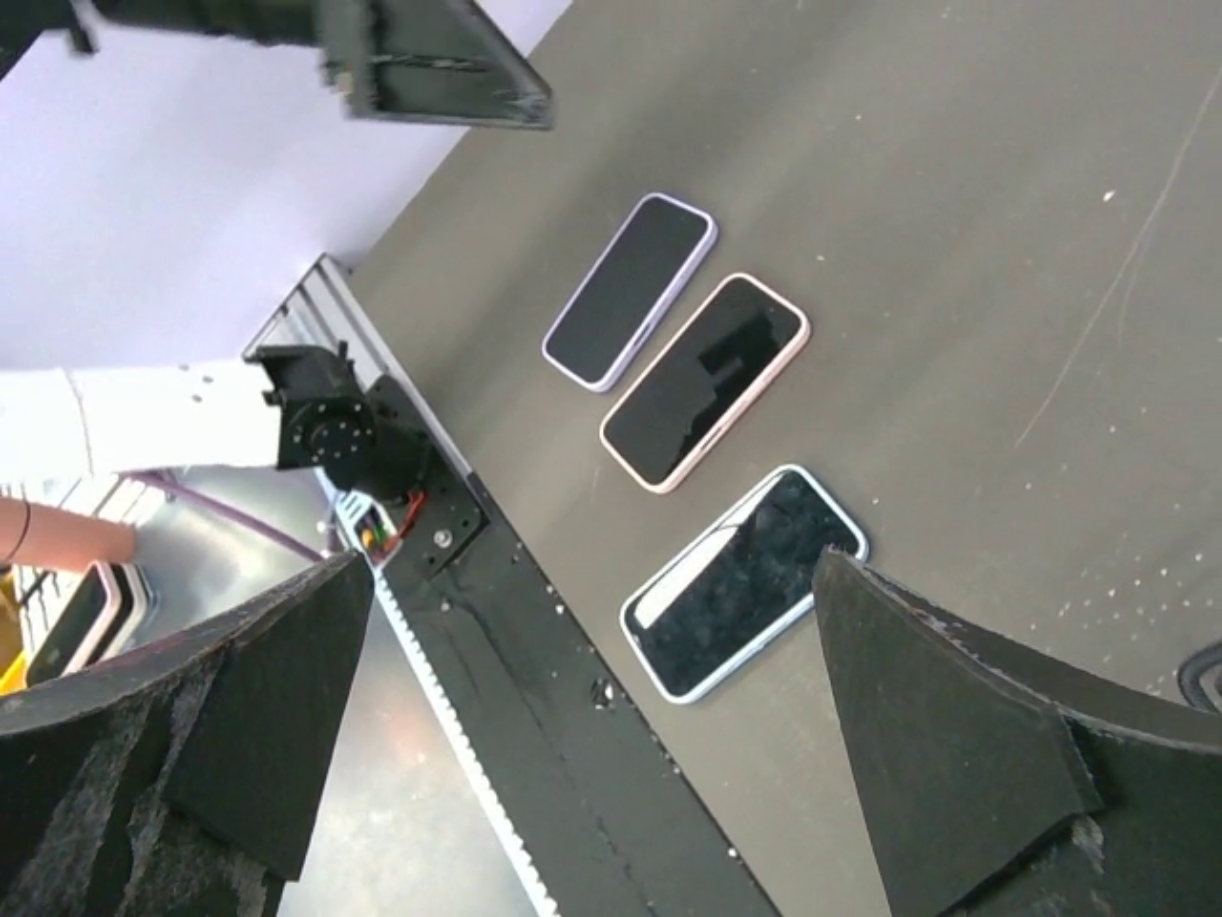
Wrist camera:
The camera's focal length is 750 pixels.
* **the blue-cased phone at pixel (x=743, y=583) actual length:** 154 mm
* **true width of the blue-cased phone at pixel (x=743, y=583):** 78 mm
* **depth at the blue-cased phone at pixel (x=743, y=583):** 443 mm
